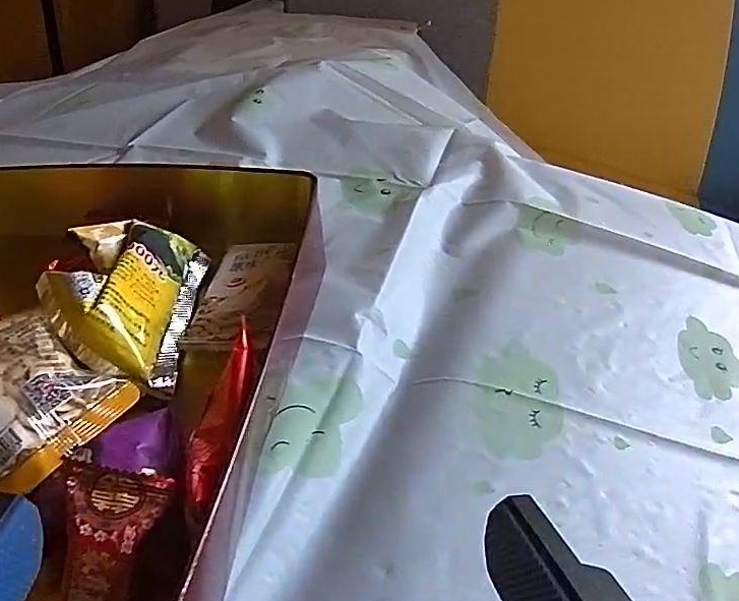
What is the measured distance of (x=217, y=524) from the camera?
0.537 ft

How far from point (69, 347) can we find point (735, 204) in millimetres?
987

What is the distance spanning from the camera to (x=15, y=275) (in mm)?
332

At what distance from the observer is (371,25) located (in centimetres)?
87.3

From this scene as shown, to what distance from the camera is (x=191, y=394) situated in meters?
0.26

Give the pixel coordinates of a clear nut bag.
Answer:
(13, 400)

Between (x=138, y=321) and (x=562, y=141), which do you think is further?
(x=562, y=141)

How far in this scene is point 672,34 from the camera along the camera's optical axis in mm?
825

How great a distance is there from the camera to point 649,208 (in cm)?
44.5

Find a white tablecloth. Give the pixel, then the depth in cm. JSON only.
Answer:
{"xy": [623, 430], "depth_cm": 27.2}

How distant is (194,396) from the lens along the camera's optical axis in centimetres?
26.1

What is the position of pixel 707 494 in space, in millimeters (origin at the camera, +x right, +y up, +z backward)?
(158, -84, -247)

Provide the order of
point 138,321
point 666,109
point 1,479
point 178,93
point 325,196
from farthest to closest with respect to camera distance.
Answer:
point 666,109 → point 178,93 → point 325,196 → point 138,321 → point 1,479

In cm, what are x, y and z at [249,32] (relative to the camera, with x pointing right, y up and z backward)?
(-15.6, 37.6, -80.7)

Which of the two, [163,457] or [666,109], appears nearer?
[163,457]

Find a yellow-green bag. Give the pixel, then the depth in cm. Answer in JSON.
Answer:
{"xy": [135, 293], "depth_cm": 26.2}

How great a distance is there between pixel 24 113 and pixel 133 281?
42.0cm

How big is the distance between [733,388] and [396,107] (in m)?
0.39

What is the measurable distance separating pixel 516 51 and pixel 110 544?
0.94m

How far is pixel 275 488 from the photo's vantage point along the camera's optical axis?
0.23 metres
